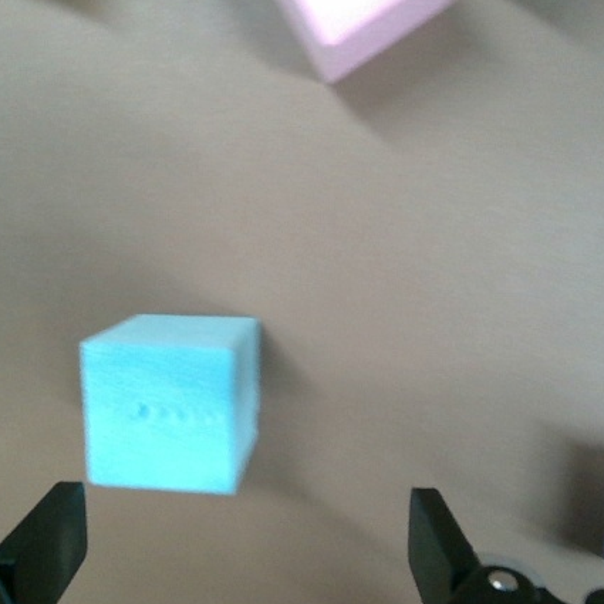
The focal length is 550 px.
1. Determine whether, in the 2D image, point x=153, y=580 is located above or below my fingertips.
In the 2D image, point x=153, y=580 is below the fingertips.
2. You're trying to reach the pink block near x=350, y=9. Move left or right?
Right, I think.
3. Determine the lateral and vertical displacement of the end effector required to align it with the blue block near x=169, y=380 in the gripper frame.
The gripper should go 3.2 cm left and 3.1 cm up.
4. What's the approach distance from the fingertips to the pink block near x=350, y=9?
3.0 cm forward.
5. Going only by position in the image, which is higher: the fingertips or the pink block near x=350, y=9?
The pink block near x=350, y=9 is higher in the image.
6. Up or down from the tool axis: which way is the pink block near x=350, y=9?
In the gripper frame, pointing straight at the pink block near x=350, y=9 requires the gripper to move up.
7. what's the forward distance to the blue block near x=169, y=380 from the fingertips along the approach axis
About 4.4 cm.
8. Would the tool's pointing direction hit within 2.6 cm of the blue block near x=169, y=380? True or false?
False.
